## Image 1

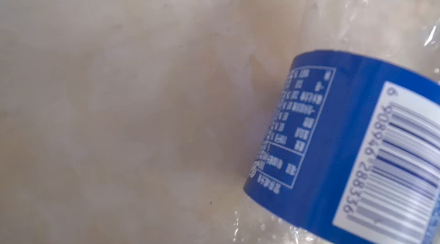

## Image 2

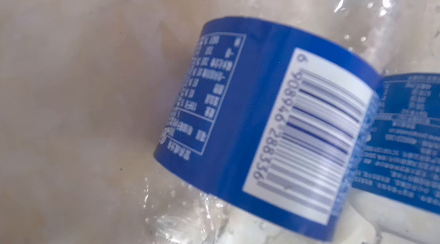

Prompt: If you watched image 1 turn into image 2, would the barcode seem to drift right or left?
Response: left

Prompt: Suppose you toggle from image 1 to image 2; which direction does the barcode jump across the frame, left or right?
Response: left

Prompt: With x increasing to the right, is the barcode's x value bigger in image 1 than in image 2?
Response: yes

